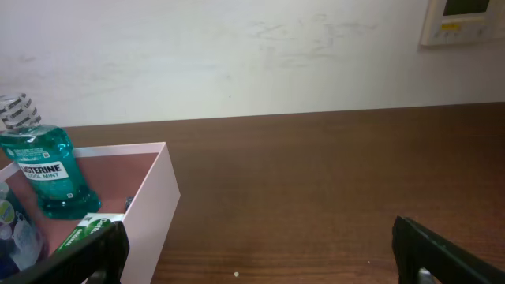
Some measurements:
What forward distance along the tool axis separates the fingertips from the teal bottle near (35, 143)? In cm, please.
Answer:
about 19.0 centimetres
Right or left: which way to slide the gripper toward the teal bottle near (35, 143)?
Answer:
left
